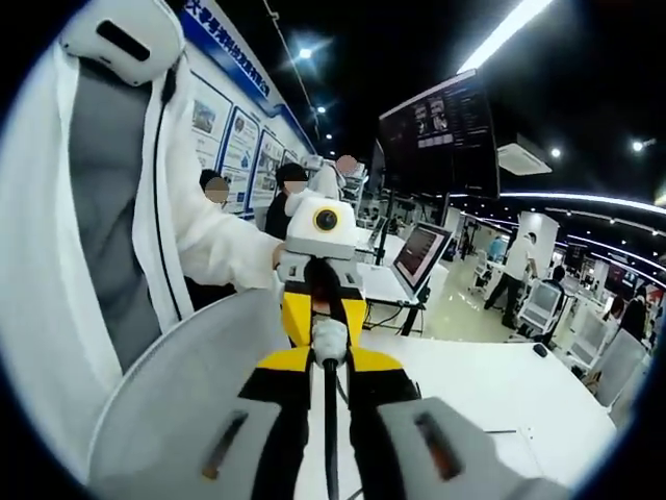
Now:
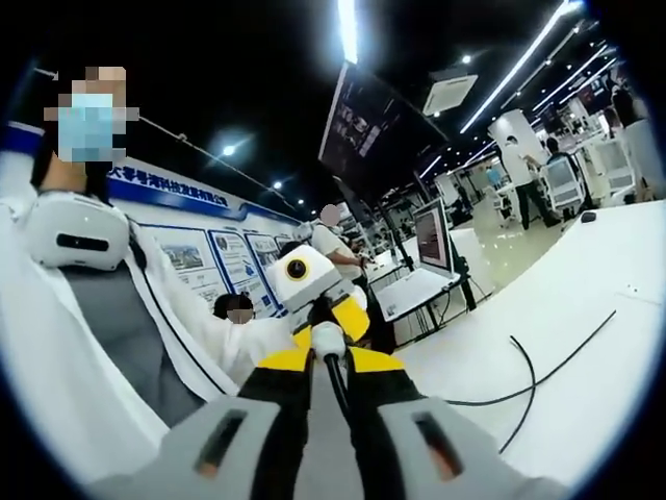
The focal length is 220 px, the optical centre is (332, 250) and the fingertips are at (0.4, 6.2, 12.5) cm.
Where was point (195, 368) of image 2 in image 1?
[152, 232]
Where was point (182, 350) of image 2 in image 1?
[151, 207]
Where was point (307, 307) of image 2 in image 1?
[304, 258]
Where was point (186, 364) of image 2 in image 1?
[147, 224]
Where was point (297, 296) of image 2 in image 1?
[303, 241]
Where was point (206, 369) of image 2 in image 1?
[163, 240]
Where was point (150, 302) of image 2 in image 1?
[149, 140]
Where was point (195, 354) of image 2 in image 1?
[161, 219]
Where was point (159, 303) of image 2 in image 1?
[158, 146]
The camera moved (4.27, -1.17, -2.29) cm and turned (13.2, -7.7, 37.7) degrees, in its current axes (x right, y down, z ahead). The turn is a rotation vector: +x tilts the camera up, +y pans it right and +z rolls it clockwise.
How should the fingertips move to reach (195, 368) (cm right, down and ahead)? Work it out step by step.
In image 1: (152, 232)
Lens distortion: too large to triangulate
Estimated depth ≈ 22.0 cm
Right of the camera ≈ -18.3 cm
Down from the camera ≈ 15.6 cm
Offset = (right, down, depth) - fingertips = (-18.3, 15.6, 22.0) - (0.4, 6.2, 12.5) = (-18.7, 9.4, 9.5) cm
Between the fingers? no
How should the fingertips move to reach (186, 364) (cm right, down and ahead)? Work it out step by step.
In image 1: (147, 224)
Lens distortion: significant, but it mostly cancels in the depth
Corrected for the turn = (147, 224) rotated by (-13.2, 7.7, -37.7) degrees = (219, 377)
Shift in x = 219 - 186 = 33 px
Pixels from centre = 219 - 332 = -113 px
Depth = (focal length * move right - pixels from centre * move ahead) / shift = (220 * 4.27 - (-113) * (-2.29)) / 33 = (939.4 - 258.77) / 33 = 680.63 / 33 = 20.6 cm
Right of the camera ≈ -18.4 cm
Down from the camera ≈ 14.3 cm
Offset = (right, down, depth) - fingertips = (-18.4, 14.3, 20.6) - (0.4, 6.2, 12.5) = (-18.8, 8.1, 8.1) cm
Between the fingers? no
